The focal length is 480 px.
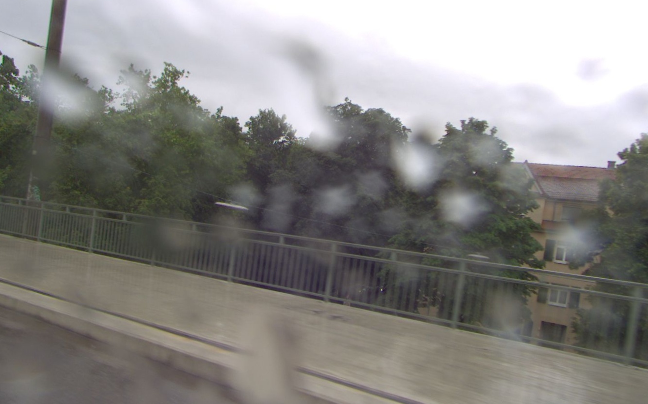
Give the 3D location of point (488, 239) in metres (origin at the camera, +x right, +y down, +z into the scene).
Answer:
(8.99, 2.00, 26.89)

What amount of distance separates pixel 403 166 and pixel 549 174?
1299 cm

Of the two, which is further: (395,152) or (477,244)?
(395,152)

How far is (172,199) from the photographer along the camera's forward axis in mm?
23174

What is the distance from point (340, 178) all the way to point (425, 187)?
441 inches

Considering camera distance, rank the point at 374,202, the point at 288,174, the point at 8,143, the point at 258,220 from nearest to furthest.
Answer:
the point at 8,143 → the point at 374,202 → the point at 288,174 → the point at 258,220

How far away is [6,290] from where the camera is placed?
6619 mm

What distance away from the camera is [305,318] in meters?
7.28

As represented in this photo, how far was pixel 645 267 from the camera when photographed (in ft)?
80.4

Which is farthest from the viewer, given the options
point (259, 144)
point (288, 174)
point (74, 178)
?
point (259, 144)

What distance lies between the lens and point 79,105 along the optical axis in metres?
29.0

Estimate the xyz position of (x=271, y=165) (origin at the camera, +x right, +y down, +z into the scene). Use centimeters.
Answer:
(-502, -334, 4532)

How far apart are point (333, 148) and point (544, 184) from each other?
18.4 meters

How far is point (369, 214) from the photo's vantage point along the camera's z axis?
36859 millimetres

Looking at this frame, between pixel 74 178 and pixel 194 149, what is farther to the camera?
pixel 194 149

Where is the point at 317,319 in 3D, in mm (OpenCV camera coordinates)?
(-111, 1770, 7402)

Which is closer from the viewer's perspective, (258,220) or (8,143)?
(8,143)

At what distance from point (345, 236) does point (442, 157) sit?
10.8 meters

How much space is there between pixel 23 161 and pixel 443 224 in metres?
22.6

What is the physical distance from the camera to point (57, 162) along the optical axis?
22745mm

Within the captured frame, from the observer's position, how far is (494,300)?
27822mm

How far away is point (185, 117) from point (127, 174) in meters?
10.3

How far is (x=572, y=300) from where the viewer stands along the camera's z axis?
37630 millimetres
